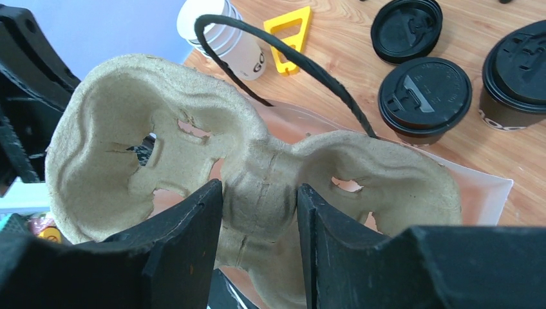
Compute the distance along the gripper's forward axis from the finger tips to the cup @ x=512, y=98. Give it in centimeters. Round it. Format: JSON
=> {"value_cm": 12}
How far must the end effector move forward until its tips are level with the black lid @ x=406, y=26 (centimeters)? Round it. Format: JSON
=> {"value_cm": 31}
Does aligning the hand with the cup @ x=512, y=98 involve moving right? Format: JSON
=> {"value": true}
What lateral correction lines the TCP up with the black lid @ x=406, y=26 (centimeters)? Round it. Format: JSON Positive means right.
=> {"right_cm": 20}
